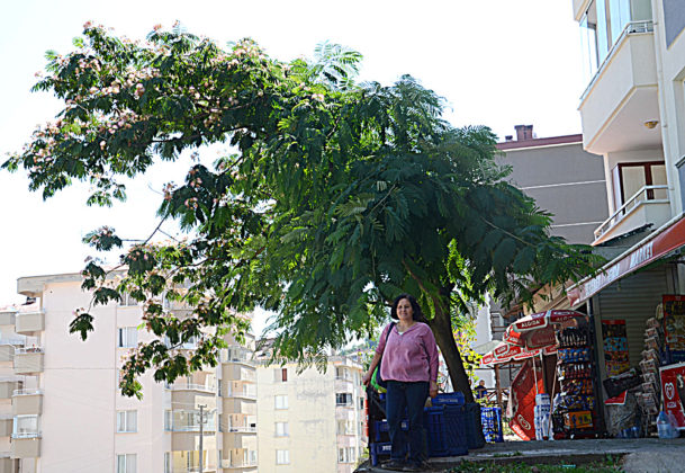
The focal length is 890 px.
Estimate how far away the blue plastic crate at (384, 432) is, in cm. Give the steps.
Opposite edges: (374, 429), (408, 429)
True size ≈ 36.5 cm
Size in the image = 408 - 374 = 34 px
Depth = focal length × true size / size in the image = 890 × 36.5 / 34 = 955.4 cm
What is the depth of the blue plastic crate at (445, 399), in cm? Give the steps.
Opposite edges: (430, 399), (464, 398)
True size ≈ 38.8 cm
Size in the image = √((464 - 430)² + (399 - 398)²) = 34 px
Depth = focal length × true size / size in the image = 890 × 38.8 / 34 = 1015.6 cm
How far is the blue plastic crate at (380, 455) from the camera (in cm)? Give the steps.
Opposite edges: (377, 442), (377, 466)
True size ≈ 25.1 cm
Size in the image = 466 - 442 = 24 px
Depth = focal length × true size / size in the image = 890 × 25.1 / 24 = 930.8 cm
